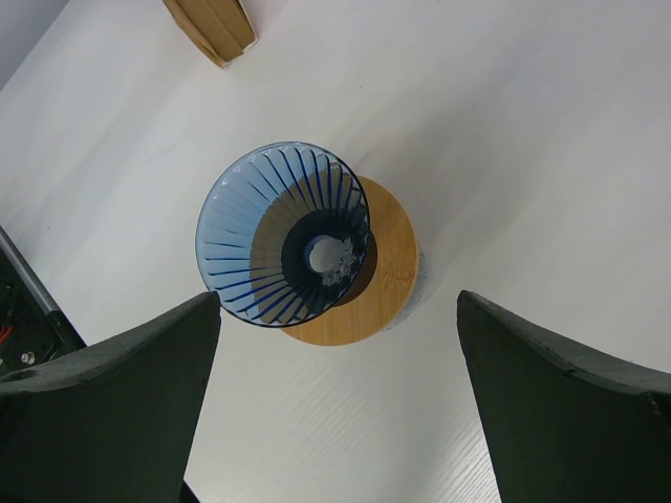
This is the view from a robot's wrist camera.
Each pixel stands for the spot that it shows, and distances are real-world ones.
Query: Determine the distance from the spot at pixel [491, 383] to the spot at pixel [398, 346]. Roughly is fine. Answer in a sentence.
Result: Measured point to point, the spot at pixel [491, 383] and the spot at pixel [398, 346] are 25 cm apart.
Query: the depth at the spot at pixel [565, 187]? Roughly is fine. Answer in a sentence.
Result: Along the camera's viewing axis, the spot at pixel [565, 187] is 34 cm out.
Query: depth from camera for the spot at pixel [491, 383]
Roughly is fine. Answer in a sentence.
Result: The spot at pixel [491, 383] appears at a camera distance of 11 cm.
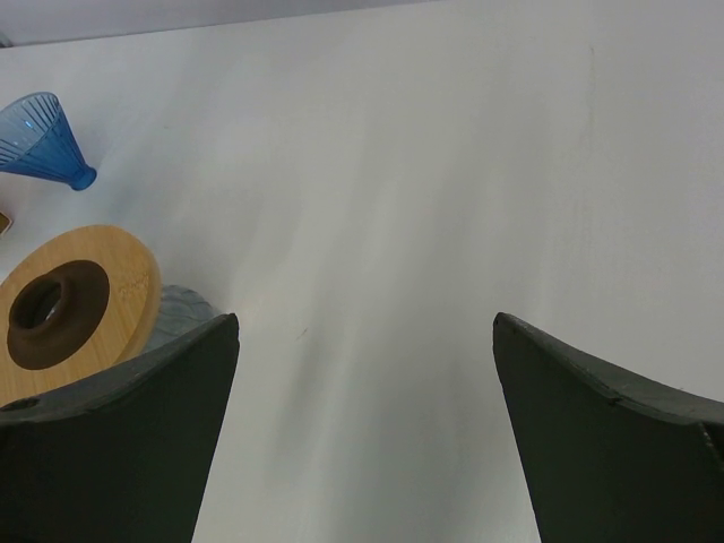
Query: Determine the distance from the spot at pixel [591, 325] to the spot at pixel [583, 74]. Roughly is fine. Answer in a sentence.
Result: Measured point to point, the spot at pixel [591, 325] and the spot at pixel [583, 74] are 23 cm apart.
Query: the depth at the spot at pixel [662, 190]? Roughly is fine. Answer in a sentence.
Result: Along the camera's viewing axis, the spot at pixel [662, 190] is 30 cm out.
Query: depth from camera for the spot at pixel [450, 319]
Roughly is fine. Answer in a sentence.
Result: The spot at pixel [450, 319] appears at a camera distance of 30 cm.
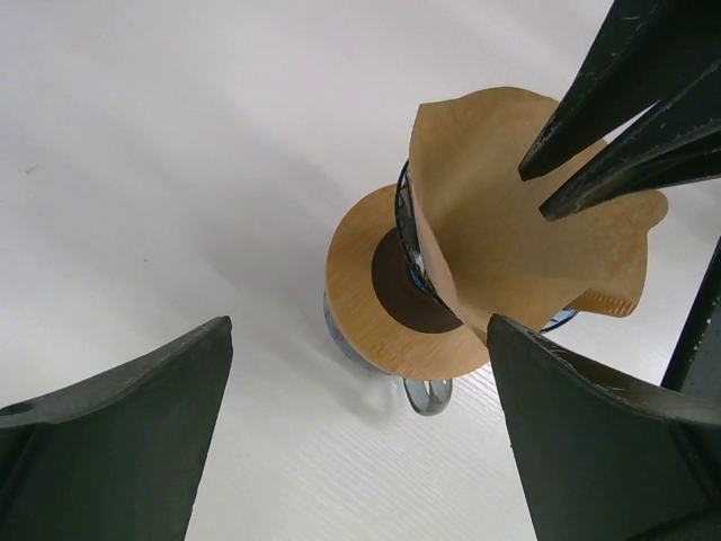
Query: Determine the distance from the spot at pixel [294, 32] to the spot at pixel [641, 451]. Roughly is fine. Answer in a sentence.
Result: Measured point to point, the spot at pixel [294, 32] and the spot at pixel [641, 451] are 44 cm apart.
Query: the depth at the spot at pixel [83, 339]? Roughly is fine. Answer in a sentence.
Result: Along the camera's viewing axis, the spot at pixel [83, 339] is 31 cm out.
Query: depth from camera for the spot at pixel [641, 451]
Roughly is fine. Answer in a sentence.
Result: The spot at pixel [641, 451] appears at a camera distance of 7 cm.
